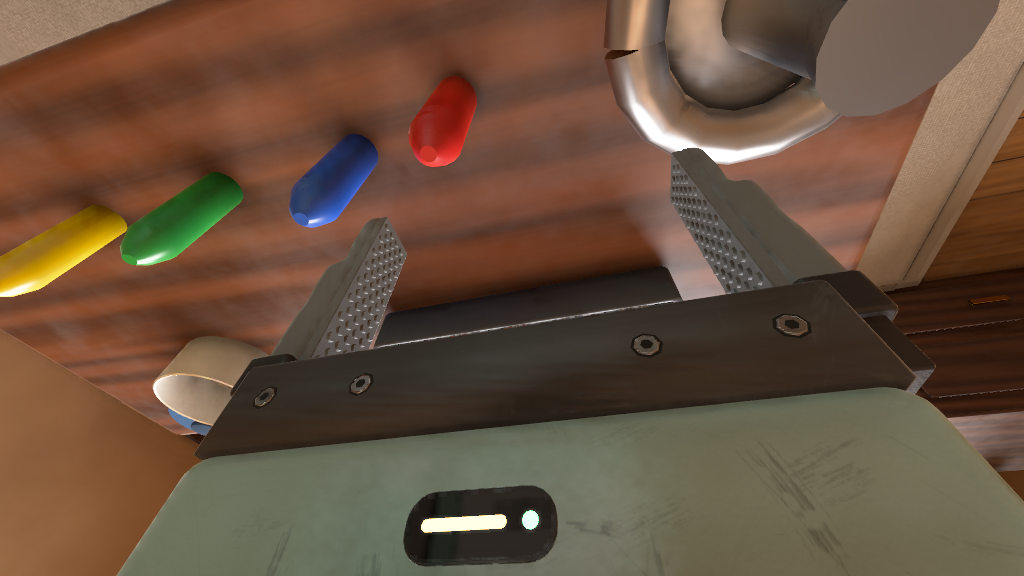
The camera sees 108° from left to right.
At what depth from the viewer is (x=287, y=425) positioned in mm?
65

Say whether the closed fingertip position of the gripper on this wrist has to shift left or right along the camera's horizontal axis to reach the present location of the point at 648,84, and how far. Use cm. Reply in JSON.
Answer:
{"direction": "right", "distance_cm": 4.5}

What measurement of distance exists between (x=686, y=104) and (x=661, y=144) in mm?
16

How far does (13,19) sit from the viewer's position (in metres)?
0.86

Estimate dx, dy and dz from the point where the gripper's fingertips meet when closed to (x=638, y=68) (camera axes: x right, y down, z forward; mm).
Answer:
(40, -47, -16)

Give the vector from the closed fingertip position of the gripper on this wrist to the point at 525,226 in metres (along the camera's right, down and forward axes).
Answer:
(0.006, -0.019, 0.162)

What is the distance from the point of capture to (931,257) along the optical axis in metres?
1.23

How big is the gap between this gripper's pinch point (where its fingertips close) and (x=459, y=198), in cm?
15.9

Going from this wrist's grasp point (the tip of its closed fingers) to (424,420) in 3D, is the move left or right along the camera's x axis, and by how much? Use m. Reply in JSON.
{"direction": "left", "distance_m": 0.019}

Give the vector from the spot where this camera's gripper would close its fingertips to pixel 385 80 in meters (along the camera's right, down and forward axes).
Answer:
(-0.087, -0.103, 0.093)

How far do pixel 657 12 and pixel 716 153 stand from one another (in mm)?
59

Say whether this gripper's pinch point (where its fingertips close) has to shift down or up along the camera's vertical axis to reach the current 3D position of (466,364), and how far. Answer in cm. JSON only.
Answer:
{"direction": "down", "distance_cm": 4.5}

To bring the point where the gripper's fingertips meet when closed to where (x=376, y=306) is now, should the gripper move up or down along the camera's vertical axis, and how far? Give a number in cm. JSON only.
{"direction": "down", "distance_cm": 3.9}

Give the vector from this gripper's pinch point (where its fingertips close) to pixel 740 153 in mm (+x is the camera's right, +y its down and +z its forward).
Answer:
(88, -23, 3)

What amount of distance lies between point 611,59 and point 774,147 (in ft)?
0.25

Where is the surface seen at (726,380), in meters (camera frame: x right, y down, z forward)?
(0.030, 0.013, 0.051)

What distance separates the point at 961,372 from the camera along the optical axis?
1.06 metres

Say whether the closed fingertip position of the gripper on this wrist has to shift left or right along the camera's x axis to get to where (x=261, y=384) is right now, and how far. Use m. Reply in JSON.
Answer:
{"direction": "left", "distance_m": 0.056}

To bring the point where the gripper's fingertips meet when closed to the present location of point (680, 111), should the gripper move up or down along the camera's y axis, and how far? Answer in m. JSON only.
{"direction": "up", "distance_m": 0.036}

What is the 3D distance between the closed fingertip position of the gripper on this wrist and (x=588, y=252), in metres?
0.19
